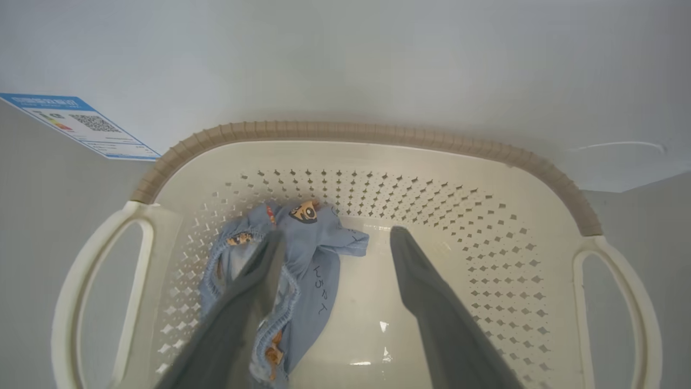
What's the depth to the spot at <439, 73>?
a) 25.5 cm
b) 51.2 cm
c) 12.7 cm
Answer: c
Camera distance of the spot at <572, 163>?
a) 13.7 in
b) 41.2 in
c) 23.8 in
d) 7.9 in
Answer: d
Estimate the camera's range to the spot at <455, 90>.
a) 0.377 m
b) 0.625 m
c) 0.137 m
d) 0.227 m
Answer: c
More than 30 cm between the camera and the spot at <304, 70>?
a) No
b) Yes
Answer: a
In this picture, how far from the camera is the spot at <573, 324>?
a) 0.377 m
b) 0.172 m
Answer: b
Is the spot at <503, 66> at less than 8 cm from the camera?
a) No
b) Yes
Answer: a
